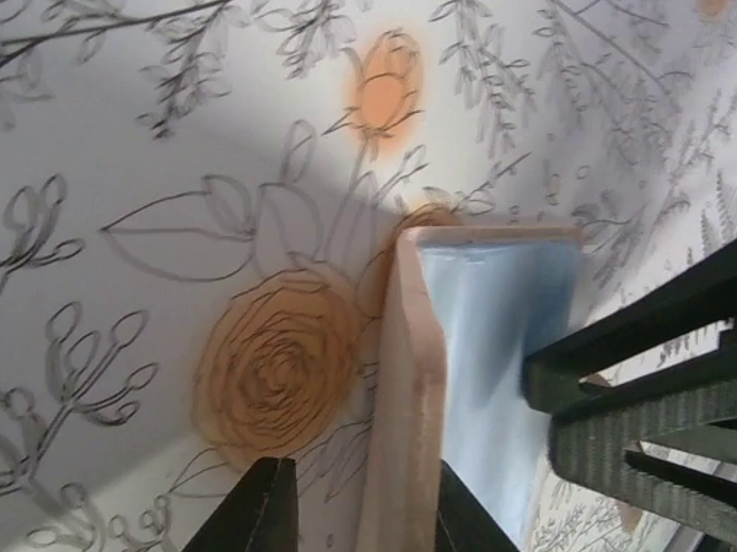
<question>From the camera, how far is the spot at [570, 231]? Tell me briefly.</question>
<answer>About 18 cm from the camera.</answer>
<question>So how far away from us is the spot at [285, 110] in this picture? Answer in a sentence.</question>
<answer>That's 10 cm.</answer>
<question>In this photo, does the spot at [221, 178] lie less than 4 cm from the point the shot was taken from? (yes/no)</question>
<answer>no</answer>
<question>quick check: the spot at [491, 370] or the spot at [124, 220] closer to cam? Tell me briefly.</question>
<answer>The spot at [124, 220].</answer>
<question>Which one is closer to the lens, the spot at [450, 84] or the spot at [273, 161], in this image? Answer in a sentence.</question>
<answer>The spot at [273, 161] is closer.</answer>
